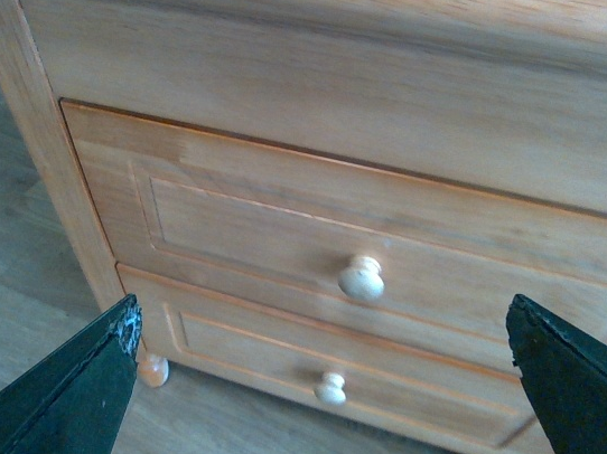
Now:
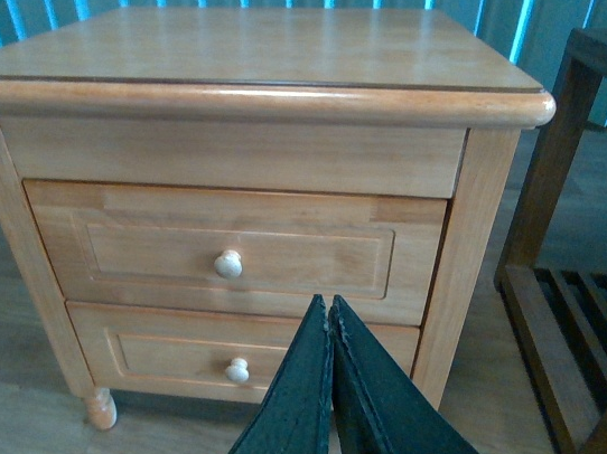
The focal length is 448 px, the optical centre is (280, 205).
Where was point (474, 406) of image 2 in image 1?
hidden
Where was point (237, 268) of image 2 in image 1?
[377, 290]
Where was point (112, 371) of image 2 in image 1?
[168, 344]
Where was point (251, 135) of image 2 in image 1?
[481, 86]
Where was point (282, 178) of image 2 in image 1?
[508, 171]
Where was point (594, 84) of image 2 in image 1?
out of view
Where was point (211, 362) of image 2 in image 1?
[295, 368]
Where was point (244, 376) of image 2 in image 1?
[339, 399]
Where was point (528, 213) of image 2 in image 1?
out of view
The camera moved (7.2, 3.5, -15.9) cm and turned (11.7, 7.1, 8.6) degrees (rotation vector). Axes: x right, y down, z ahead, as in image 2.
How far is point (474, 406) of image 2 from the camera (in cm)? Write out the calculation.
Match in image 1: hidden, so can't triangulate
Estimated depth ≈ 64.1 cm
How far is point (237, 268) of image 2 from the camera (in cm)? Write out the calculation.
Match in image 1: (377, 290)
Lens distortion: small
Corrected for the turn = (377, 290) rotated by (-11.7, -7.1, -8.6) degrees = (343, 374)
Shift in x = 343 - 237 = 106 px
Pixels from centre = 343 - 280 = 63 px
Depth = (focal length * move right - pixels from centre * move ahead) / shift = (448 * 7.2 - 63 * (-15.9)) / 106 = (3225.6 - (-1001.7)) / 106 = 4227.3 / 106 = 39.9 cm
